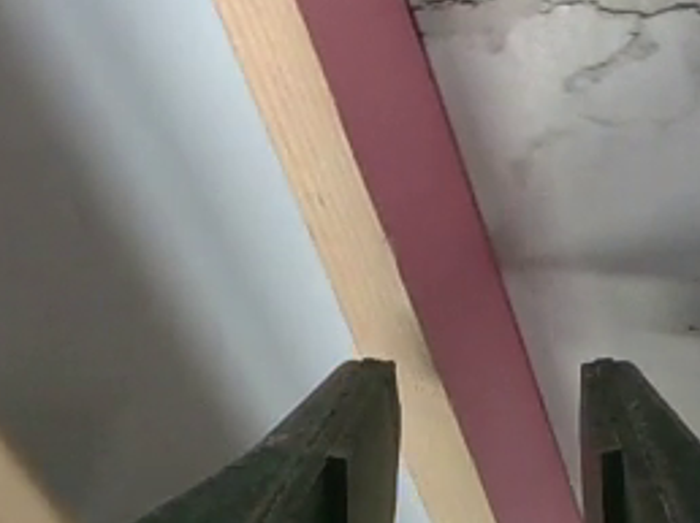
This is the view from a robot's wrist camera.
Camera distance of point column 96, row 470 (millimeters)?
253 mm
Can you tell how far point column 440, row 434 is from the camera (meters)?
0.168 m
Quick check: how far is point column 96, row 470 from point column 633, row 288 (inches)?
5.7 in
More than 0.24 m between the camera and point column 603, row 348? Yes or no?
No
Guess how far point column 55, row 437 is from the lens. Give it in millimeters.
251 mm
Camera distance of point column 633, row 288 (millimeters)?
155 mm
